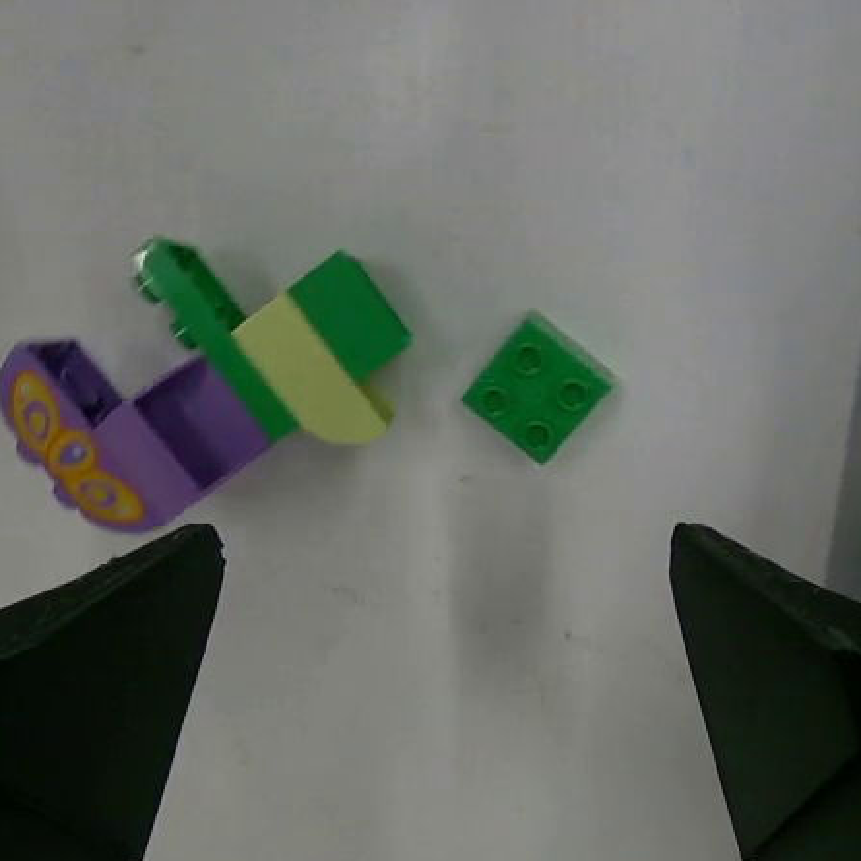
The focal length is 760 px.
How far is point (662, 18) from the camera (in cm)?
20.0
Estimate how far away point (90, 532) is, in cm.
28.4
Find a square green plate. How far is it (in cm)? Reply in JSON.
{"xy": [538, 386], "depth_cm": 21.6}
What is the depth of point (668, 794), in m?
0.276
